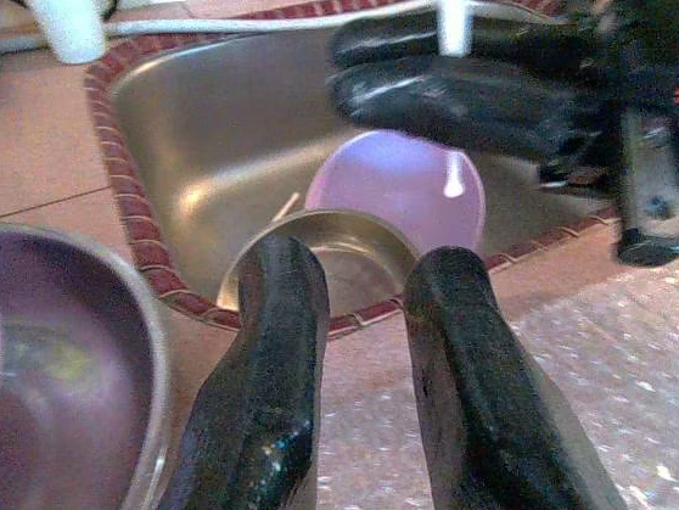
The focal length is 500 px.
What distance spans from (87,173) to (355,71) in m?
0.197

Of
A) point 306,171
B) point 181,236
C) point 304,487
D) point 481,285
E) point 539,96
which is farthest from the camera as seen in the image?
point 306,171

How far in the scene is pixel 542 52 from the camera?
0.152m

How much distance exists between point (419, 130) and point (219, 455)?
0.116 m

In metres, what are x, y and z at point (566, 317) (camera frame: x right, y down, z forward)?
(0.095, 0.026, 0.207)

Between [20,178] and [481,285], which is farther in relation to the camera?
[20,178]

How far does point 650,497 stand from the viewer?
0.519ft

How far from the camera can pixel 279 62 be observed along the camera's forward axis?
45.0 centimetres

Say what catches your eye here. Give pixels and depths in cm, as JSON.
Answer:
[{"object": "small steel bowl", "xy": [337, 245], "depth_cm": 39.6}, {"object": "lilac bowl", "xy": [404, 190], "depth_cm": 42.6}]

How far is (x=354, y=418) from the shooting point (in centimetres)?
17.4

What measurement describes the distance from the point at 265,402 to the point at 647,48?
0.407 feet

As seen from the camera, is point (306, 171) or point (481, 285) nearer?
point (481, 285)

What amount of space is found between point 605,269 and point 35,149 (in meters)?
0.320

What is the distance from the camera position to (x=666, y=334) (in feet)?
0.663

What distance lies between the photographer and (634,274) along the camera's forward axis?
0.224 meters

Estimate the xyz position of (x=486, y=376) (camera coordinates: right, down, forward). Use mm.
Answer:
(20, 16, 66)

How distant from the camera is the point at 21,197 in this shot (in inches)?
10.21

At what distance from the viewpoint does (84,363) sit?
183 mm
